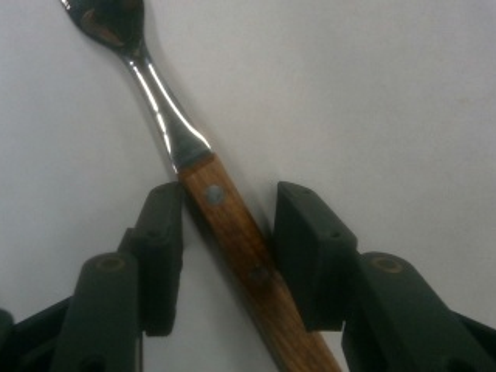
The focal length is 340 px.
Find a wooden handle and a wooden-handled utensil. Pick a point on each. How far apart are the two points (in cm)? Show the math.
Wooden handle: at (299, 351), depth ≈ 10.3 cm
Wooden-handled utensil: at (109, 19), depth ≈ 10.3 cm
Difference across the image ≈ 11.8 cm
Depth difference = 10.3 − 10.3 = 0.0 cm
Distance = √(difference across the image² + depth difference²) = √(11.8² + 0.0²) = 11.8 cm
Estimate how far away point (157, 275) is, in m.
0.068
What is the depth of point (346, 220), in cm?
11.2
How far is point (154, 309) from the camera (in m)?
0.071
